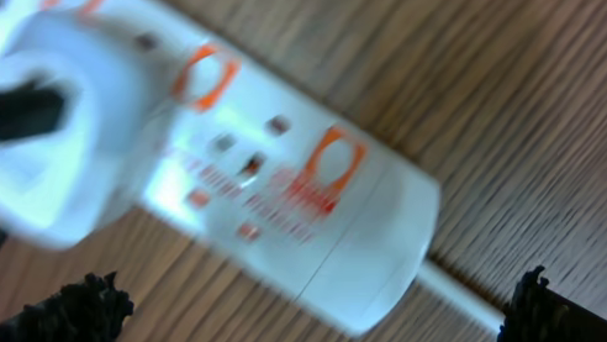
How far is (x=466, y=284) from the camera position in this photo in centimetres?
17.2

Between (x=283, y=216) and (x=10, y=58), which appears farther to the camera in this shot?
(x=283, y=216)

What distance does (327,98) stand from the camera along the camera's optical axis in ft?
0.532

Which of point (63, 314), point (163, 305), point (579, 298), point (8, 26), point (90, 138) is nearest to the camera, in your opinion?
point (63, 314)

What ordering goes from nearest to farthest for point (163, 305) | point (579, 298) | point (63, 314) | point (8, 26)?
point (63, 314)
point (8, 26)
point (579, 298)
point (163, 305)

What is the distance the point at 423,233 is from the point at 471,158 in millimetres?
41

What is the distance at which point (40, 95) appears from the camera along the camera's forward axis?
4.35 inches

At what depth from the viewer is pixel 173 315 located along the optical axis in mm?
194

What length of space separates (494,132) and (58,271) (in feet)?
0.680

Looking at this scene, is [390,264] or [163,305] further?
[163,305]

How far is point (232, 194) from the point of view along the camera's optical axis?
0.149 metres

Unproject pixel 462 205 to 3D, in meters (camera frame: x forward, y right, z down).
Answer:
(0.166, 0.066, 0.014)

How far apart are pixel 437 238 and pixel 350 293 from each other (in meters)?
0.046

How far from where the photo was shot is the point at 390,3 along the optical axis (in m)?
0.152

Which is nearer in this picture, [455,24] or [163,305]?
[455,24]

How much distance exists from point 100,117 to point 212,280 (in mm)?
100

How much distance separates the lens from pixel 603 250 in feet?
0.534

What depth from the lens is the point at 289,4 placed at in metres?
0.157

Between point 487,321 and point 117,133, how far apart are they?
0.156 m

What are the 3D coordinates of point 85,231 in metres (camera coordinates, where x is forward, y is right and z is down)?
(0.130, -0.069, 0.019)

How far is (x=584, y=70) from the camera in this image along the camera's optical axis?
0.149m

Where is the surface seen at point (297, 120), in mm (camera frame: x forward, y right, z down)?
(143, -2, -18)

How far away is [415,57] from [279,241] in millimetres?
89
